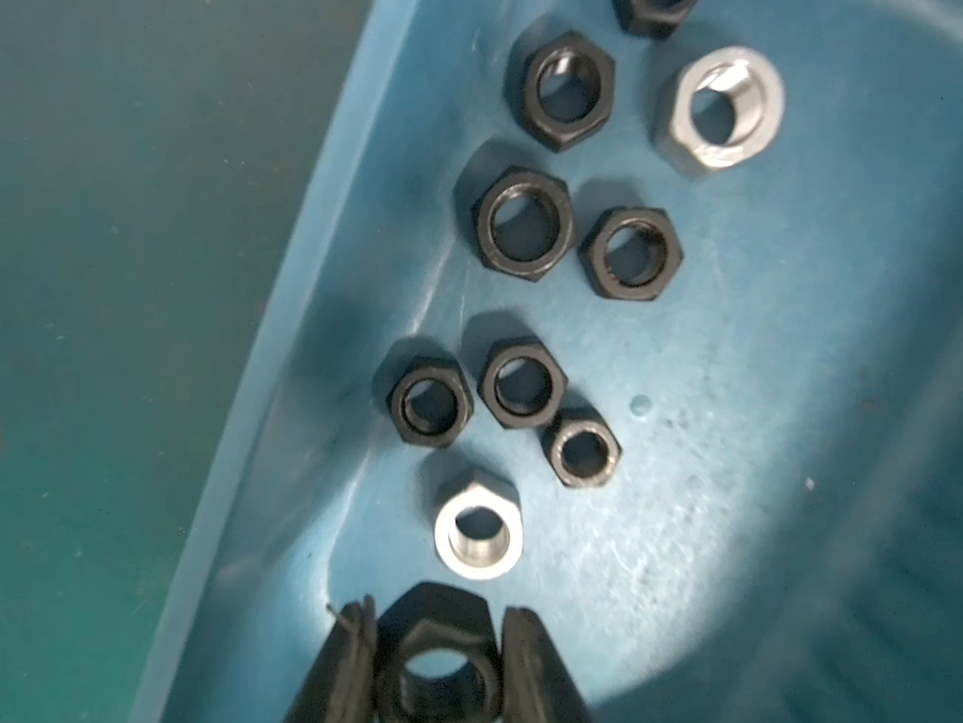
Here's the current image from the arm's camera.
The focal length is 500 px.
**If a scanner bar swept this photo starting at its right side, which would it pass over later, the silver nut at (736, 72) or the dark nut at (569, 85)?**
The dark nut

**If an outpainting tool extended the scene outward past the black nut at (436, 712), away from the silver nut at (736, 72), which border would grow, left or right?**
Left

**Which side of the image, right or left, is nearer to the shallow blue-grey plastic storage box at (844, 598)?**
Right

